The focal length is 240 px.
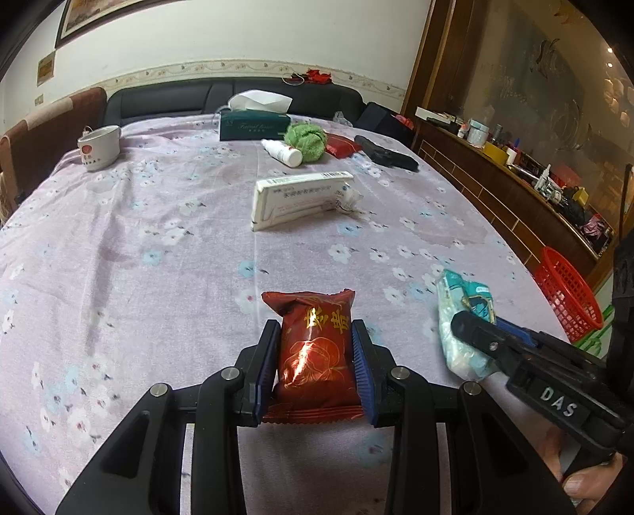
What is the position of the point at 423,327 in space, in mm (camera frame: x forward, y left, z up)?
(184, -89, -53)

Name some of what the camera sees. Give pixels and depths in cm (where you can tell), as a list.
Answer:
- red snack packet (314, 348): 9.6 cm
- red basket (569, 301)
- mug (99, 147)
- white medicine box (302, 198): 23.4 cm

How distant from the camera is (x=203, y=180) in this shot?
0.285 m

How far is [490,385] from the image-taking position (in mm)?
148

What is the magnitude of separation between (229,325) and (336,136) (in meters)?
0.476

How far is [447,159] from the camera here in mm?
920

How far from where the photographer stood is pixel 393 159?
0.457m

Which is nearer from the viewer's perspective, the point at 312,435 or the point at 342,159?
the point at 312,435

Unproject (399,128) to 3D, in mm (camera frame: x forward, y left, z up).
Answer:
(1156, -466, 759)

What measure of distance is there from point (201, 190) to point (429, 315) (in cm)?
28.5

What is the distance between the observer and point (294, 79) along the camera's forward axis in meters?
1.227

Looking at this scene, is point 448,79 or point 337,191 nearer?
point 337,191

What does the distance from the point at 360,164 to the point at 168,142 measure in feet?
1.238

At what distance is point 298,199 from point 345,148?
282 millimetres

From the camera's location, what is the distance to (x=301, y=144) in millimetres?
358

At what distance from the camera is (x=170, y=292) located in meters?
0.159

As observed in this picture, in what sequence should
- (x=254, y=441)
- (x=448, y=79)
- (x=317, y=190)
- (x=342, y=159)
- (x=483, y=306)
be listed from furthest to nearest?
(x=448, y=79) > (x=342, y=159) > (x=317, y=190) > (x=483, y=306) > (x=254, y=441)

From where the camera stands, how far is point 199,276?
0.177 meters
